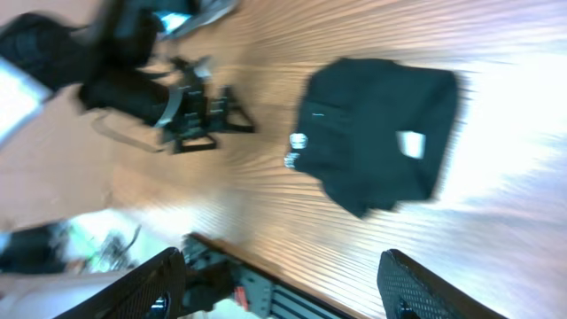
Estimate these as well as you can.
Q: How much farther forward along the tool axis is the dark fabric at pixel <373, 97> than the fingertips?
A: The dark fabric at pixel <373, 97>: 28.3 cm.
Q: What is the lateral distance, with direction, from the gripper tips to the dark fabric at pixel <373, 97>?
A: Best guess: 11.2 cm right.
